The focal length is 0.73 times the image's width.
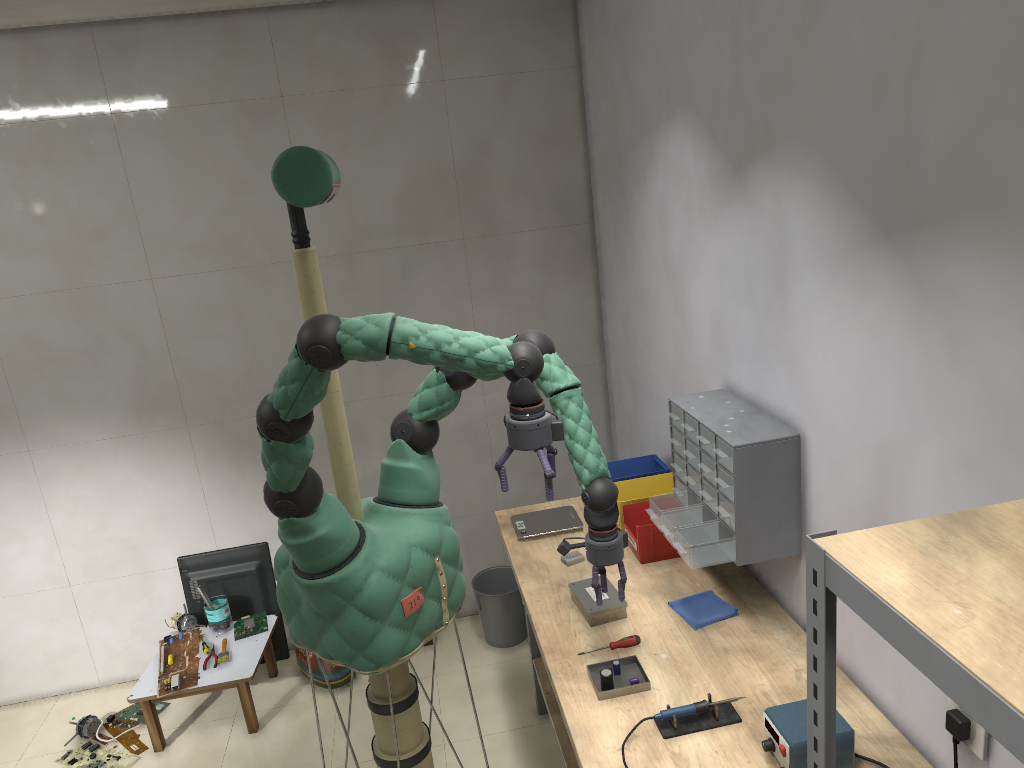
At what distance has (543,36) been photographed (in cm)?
288.9

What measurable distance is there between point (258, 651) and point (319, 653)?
145.1 cm

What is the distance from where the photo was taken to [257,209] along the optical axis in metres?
2.876

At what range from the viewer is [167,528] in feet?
10.266

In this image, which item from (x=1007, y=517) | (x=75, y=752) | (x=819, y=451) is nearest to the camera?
(x=1007, y=517)

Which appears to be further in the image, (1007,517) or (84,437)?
(84,437)

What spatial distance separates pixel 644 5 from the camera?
2209 millimetres

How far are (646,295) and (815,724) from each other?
1835 millimetres

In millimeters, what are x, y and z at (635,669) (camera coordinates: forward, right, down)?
(1737, 285, 659)

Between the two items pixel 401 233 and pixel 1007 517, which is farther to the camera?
pixel 401 233

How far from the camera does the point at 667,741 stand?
1516 millimetres

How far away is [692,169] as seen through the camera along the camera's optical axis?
6.722 feet

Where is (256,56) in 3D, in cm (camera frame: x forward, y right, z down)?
(274.4, -93.2, -119.4)

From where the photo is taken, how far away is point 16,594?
10.152ft

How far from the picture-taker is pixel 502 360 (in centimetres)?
130.0

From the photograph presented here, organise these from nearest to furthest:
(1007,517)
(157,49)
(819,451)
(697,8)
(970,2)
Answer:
(1007,517) < (970,2) < (819,451) < (697,8) < (157,49)

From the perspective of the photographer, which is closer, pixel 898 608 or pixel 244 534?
pixel 898 608

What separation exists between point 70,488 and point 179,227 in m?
1.149

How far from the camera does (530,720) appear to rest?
276.0cm

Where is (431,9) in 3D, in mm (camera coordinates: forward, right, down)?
(2801, -300, -1394)

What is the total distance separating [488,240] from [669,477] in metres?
1.221

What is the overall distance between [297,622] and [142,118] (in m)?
2.030

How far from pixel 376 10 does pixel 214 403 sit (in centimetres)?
163.4
